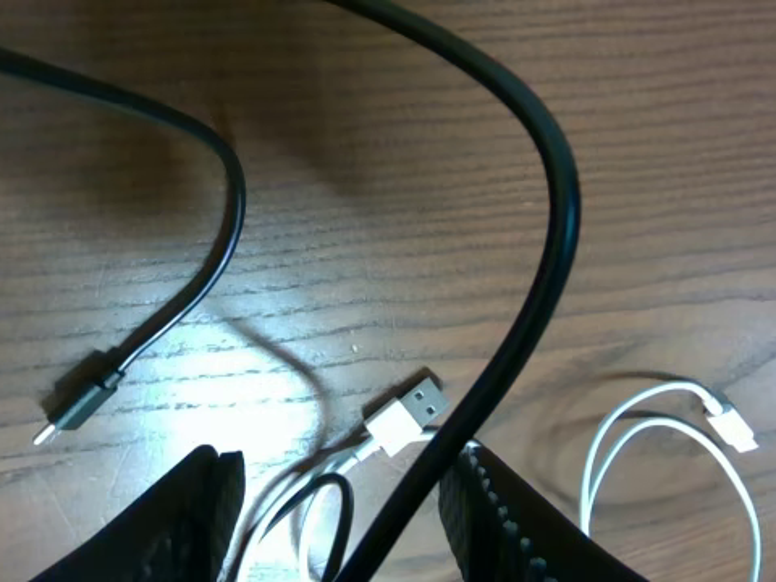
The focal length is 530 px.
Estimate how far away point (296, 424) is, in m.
0.166
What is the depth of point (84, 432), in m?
0.150
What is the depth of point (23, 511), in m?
0.153
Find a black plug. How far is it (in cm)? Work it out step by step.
Pixel: (86, 387)
Edge pixels: (34, 436), (117, 357)
Apparent span = √((117 - 34)² + (436 - 357)²) = 115 px
True span ≈ 3.3 cm
Distance = focal length · true span / apparent span = 530 · 3.3 / 115 = 15.2 cm
